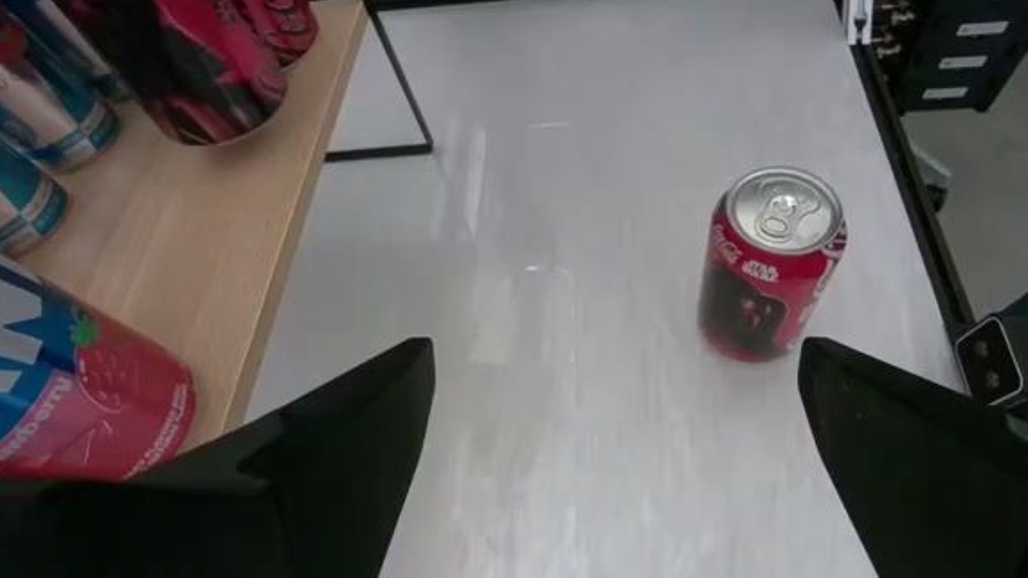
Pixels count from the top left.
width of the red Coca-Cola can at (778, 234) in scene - 6.2cm
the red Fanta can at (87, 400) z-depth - 16.7cm
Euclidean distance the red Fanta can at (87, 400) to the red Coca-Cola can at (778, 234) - 26.8cm
